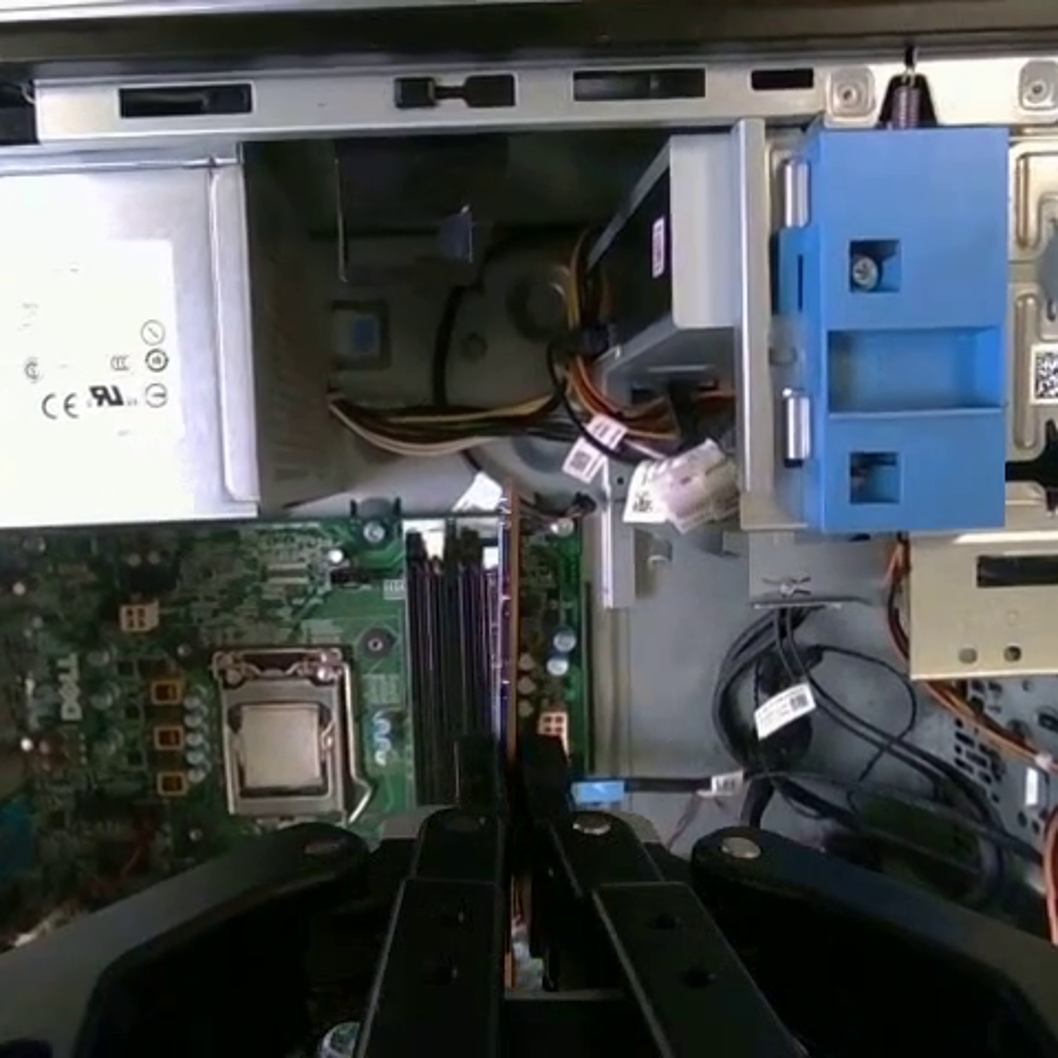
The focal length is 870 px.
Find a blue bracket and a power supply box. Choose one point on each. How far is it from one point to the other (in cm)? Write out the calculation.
Blue bracket: pixel (893, 274), depth ≈ 17.9 cm
Power supply box: pixel (67, 347), depth ≈ 19.0 cm
Offset across the image ≈ 17.6 cm
Depth offset = 19.0 - 17.9 = 1.1 cm
Straight-line distance = sqrt(offset across the image^2 + depth offset^2) = sqrt(17.6^2 + 1.1^2) = 17.6 cm
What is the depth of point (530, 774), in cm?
14.6
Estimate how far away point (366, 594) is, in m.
0.339
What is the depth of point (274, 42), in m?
0.171
